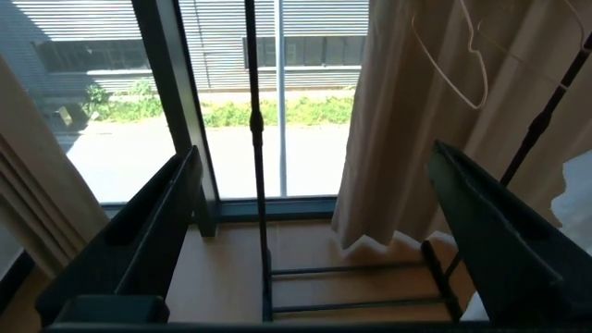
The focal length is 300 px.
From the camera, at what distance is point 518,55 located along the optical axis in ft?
2.776

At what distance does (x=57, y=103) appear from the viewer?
114.8 cm

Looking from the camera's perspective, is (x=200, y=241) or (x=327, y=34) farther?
(x=200, y=241)

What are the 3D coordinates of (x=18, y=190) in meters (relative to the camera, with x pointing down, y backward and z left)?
(0.081, -1.004, 0.917)

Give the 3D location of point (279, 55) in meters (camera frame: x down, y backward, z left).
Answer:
(-0.397, -1.089, 0.046)

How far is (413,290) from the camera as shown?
4.060ft

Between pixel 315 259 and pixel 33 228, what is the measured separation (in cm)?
109.5

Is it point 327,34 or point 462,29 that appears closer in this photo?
point 462,29

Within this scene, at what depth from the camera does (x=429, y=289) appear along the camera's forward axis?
4.081ft

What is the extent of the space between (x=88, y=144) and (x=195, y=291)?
77.6 centimetres

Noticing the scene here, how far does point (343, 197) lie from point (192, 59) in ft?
2.660

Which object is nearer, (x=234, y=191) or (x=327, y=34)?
(x=327, y=34)

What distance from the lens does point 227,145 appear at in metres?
1.355

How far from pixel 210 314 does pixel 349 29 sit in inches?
45.61

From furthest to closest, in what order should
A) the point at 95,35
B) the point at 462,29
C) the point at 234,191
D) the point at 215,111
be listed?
the point at 234,191, the point at 215,111, the point at 95,35, the point at 462,29

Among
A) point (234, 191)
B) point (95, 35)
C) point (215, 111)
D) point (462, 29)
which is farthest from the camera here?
point (234, 191)

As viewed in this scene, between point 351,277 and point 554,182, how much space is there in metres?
0.885

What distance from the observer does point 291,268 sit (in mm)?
1305

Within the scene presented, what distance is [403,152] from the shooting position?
1093mm

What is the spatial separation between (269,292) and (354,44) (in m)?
1.000

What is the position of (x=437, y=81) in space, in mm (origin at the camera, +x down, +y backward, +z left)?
(-253, -902, -436)

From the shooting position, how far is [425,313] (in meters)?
1.172

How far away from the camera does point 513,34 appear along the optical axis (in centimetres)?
81.8
